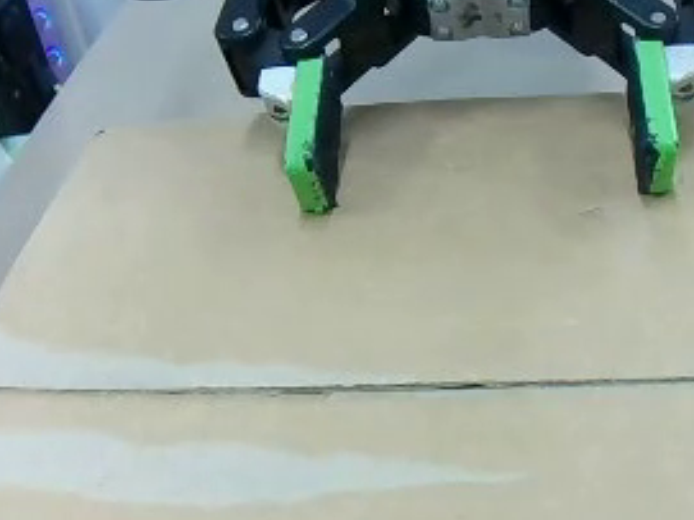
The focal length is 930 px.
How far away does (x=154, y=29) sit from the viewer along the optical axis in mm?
616

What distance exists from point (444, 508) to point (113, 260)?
5.33 inches

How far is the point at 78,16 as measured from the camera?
7.357 feet

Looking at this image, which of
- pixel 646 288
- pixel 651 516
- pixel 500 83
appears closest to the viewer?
pixel 651 516

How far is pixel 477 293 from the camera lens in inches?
8.78

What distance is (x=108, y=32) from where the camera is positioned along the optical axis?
0.63 meters

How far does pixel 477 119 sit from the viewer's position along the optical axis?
0.918 feet

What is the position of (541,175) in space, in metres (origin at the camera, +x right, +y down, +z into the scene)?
(0.054, -0.024, 0.254)

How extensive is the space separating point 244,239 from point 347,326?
0.05 m

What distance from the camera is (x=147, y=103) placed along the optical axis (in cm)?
53.5

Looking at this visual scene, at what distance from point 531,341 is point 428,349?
2.4 centimetres

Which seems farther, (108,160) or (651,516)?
(108,160)

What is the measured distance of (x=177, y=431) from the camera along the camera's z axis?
18.8 cm

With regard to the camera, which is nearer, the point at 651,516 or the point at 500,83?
the point at 651,516

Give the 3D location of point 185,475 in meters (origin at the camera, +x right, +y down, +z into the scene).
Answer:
(-0.033, 0.042, 0.179)

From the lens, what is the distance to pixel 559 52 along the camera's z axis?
0.50m

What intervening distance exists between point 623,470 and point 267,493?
6.7 cm

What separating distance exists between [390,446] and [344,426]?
0.01 metres

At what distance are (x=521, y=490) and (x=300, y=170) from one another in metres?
0.11

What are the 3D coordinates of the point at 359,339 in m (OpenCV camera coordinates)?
(0.003, 0.019, 0.218)

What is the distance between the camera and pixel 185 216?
26.8 centimetres

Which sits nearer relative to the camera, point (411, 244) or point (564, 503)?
point (564, 503)

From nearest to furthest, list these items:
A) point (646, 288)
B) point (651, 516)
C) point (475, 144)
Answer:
point (651, 516) → point (646, 288) → point (475, 144)
